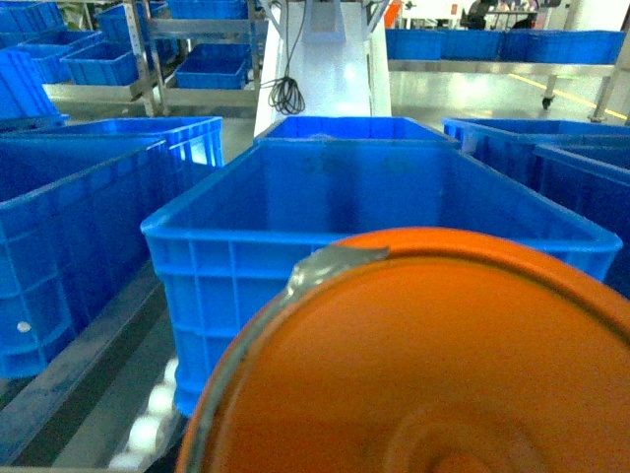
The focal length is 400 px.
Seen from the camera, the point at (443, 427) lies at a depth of 136 millimeters.
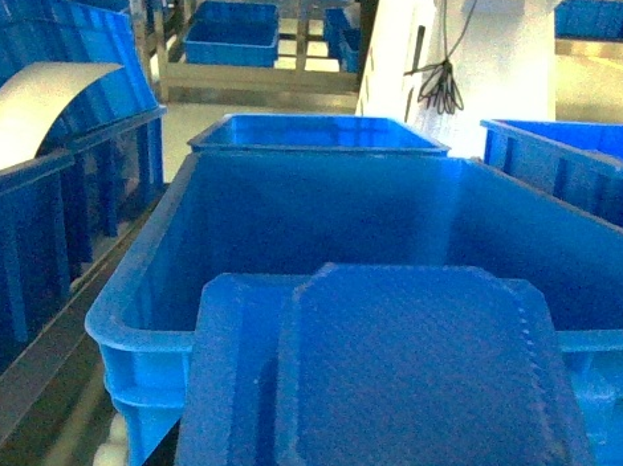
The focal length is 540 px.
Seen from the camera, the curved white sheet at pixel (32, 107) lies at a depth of 538 millimeters.
